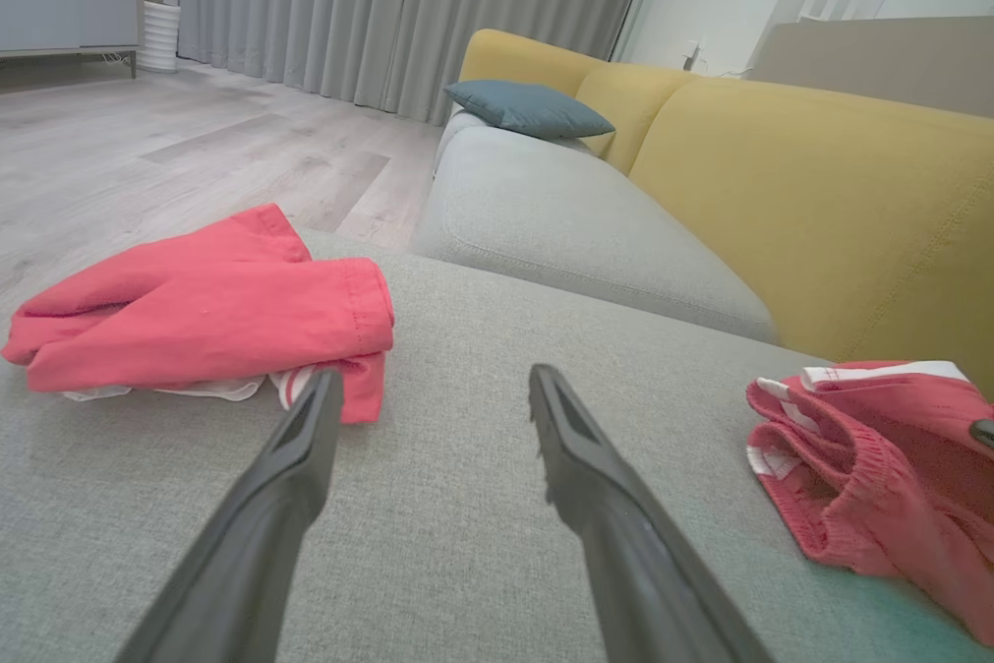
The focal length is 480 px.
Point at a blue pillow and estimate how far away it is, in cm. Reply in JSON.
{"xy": [526, 110], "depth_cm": 161.9}
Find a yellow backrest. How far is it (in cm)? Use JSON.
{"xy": [836, 190], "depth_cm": 72.6}
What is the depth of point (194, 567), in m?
0.062
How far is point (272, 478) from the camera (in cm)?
7.4
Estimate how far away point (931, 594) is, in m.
0.243
